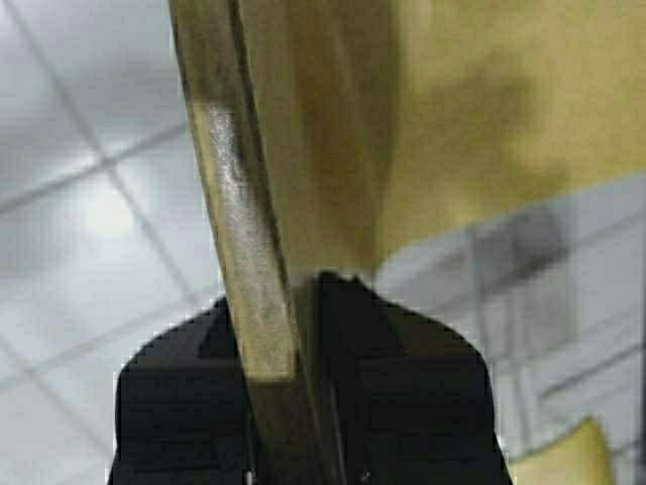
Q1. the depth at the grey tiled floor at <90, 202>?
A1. 87.8 centimetres

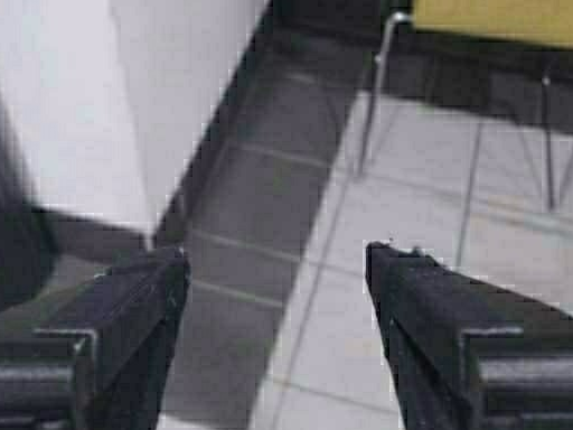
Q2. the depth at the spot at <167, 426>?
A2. 135.1 centimetres

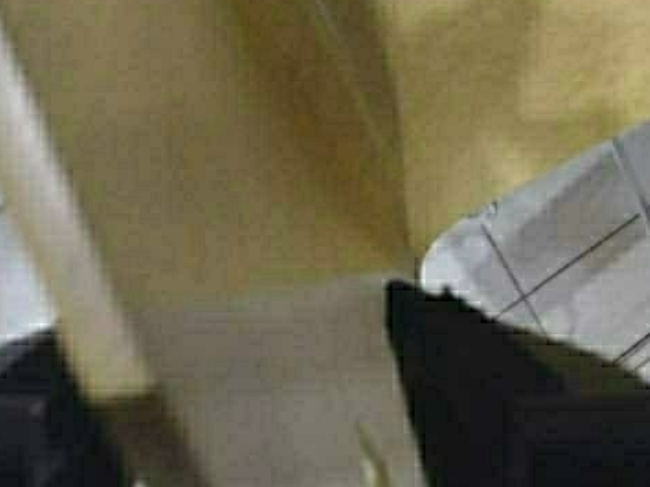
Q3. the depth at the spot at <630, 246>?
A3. 116.4 centimetres

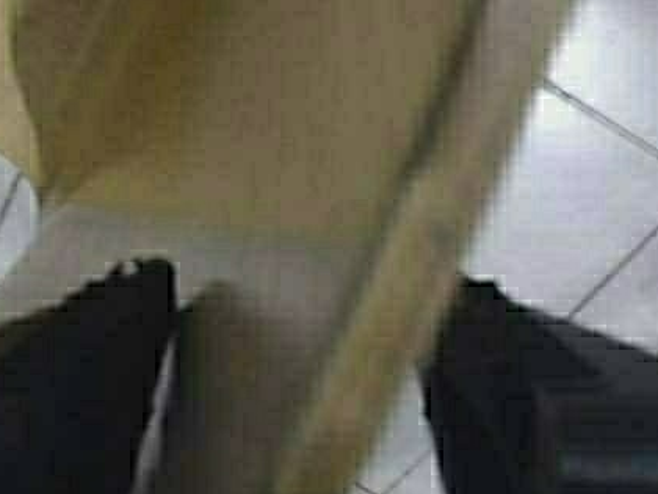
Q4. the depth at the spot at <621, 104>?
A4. 87.4 centimetres

